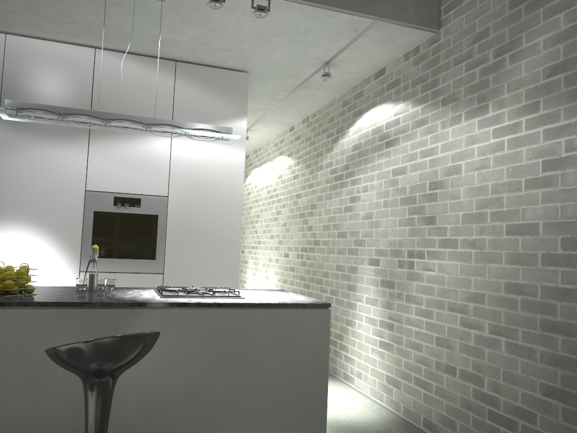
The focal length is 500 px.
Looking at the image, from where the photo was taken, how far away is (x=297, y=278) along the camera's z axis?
637cm

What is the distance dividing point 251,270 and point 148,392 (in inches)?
233

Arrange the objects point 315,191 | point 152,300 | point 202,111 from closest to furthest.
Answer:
1. point 152,300
2. point 202,111
3. point 315,191

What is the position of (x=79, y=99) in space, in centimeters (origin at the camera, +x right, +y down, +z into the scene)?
(-182, -102, 434)

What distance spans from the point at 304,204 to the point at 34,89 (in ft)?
10.7

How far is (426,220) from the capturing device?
3.82 m

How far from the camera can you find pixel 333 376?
5157 millimetres

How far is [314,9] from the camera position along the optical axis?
140 inches

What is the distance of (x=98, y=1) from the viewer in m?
3.58

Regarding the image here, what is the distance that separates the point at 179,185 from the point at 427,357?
8.48ft

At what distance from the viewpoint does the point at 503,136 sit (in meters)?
3.11

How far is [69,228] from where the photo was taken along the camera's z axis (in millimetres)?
4266

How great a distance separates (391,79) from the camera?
4456mm

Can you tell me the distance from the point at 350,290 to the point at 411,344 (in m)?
1.14

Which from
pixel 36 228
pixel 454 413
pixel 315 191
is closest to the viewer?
pixel 454 413

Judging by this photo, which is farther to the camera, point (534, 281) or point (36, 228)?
point (36, 228)

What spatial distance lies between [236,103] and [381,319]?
7.93ft

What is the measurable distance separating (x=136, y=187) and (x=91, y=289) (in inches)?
62.1

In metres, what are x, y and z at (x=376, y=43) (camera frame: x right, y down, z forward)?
(0.72, -1.42, 4.10)

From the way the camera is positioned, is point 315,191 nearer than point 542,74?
No

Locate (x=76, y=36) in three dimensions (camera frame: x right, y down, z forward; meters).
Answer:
(-1.78, -1.52, 4.21)

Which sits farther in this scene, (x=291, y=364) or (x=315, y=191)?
(x=315, y=191)

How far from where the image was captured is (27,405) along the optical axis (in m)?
2.42
